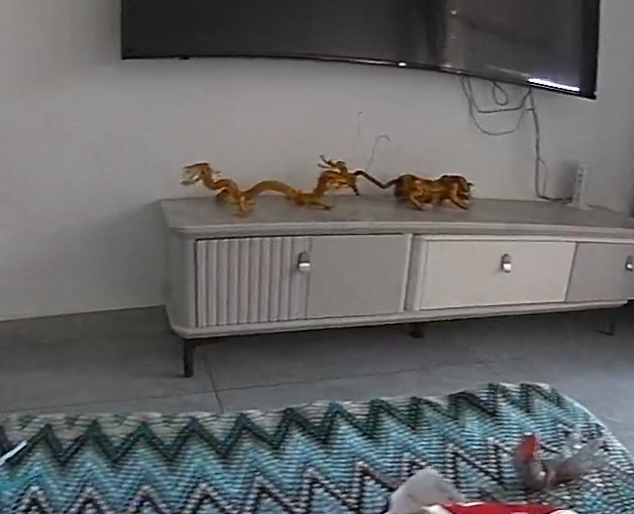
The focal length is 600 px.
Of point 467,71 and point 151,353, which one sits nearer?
point 151,353

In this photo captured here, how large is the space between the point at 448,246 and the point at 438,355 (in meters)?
0.33

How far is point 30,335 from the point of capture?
1621 mm

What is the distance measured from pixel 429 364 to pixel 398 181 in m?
0.55

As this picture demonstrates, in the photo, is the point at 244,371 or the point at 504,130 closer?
the point at 244,371

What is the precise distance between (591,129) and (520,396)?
1839 millimetres

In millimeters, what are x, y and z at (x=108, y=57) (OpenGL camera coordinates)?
(-540, 557, -1490)

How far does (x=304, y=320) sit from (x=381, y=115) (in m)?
0.68

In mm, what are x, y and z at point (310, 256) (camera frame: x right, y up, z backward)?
(-17, 3, -1536)

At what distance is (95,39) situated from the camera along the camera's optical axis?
1.47 metres

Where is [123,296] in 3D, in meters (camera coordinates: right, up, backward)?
(-0.563, -0.108, -1.689)

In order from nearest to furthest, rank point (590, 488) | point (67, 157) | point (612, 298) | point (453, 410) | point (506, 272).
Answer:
point (590, 488) < point (453, 410) < point (67, 157) < point (506, 272) < point (612, 298)

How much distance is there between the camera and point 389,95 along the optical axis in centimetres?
178.5

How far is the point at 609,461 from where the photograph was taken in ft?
1.59

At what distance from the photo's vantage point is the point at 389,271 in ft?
5.34

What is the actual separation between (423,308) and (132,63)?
1.06 metres

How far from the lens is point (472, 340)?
184.9cm

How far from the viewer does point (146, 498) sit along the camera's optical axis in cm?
40.5

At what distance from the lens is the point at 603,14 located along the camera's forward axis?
1.97 metres

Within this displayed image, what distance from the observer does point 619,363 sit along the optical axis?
179.6cm

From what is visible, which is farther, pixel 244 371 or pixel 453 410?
pixel 244 371

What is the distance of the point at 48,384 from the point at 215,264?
0.54 metres

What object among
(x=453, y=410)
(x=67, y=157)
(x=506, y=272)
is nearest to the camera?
(x=453, y=410)
